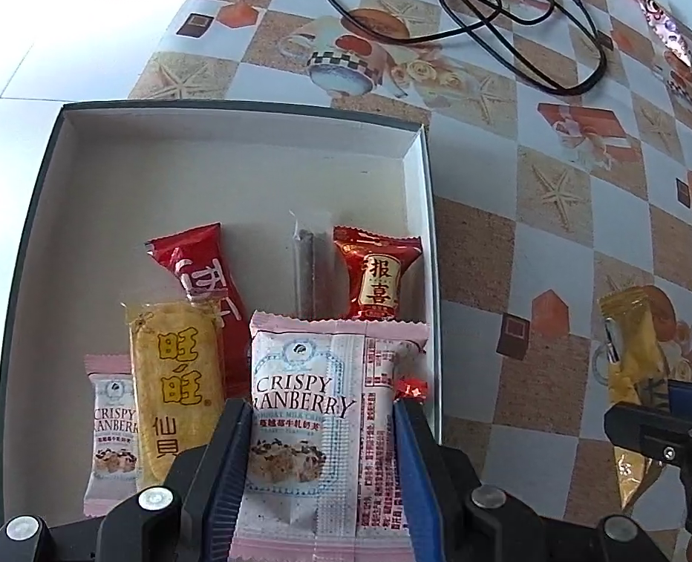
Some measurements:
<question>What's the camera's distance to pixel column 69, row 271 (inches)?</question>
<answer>8.4</answer>
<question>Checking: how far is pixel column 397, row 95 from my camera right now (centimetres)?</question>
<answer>28.6</answer>
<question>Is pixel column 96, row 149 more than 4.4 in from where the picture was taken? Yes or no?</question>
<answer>yes</answer>
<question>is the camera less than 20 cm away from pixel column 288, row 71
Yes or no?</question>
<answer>no</answer>
